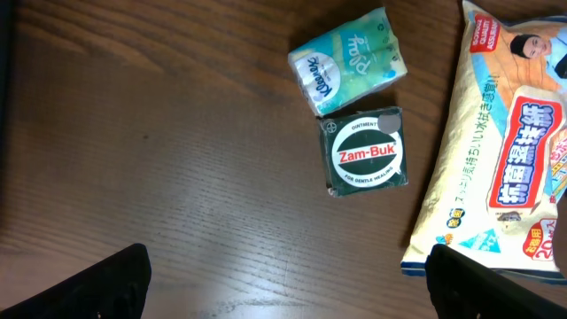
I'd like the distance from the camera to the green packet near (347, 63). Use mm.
203 mm.

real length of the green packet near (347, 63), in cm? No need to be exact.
8 cm.

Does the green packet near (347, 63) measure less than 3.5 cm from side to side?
No.

